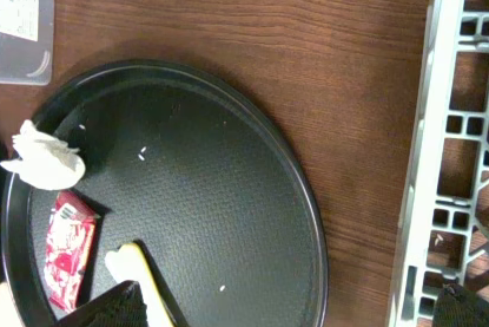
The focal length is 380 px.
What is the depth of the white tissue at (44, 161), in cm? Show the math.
True size ≈ 5.4 cm
Edges: (30, 185), (58, 139)
Size in the image = √((58 − 30)² + (185 − 139)²) = 54 px
Distance from the camera = focal length × true size / size in the image = 380 × 5.4 / 54 = 38.0 cm
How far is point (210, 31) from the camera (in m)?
0.344
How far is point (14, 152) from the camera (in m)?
0.427
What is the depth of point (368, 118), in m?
0.304
